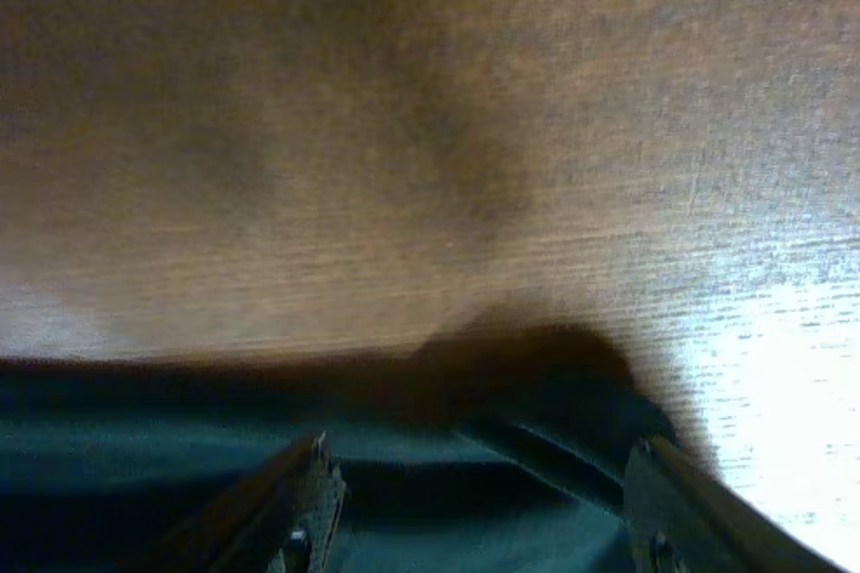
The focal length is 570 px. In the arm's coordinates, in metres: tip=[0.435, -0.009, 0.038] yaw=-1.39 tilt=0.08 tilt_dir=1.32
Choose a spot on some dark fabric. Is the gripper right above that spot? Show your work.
Dark fabric: pixel (80, 458)
Going straight down, the gripper lands at: (494, 332)
Offset right in the picture ≈ -0.122 m
Offset up in the picture ≈ -0.050 m
Picture right, in the arm's axes = (cos(yaw), sin(yaw)) = (cos(-1.39), sin(-1.39)) = (0.180, -0.984)
Picture up, in the arm's axes = (-sin(yaw), cos(yaw)) = (0.984, 0.180)
Move = offset right × picture right + offset up × picture up = -0.122 × (0.180, -0.984) + (-0.050) × (0.984, 0.180) = (-0.071, 0.111) m
Goal = tip + move = (0.435, -0.009) + (-0.071, 0.111) = (0.364, 0.102) m
Length of the move = √((-0.071)² + 0.111²) = 0.132 m
Lined up (within 0.02 m)? 0.132 ≥ 0.02, so no
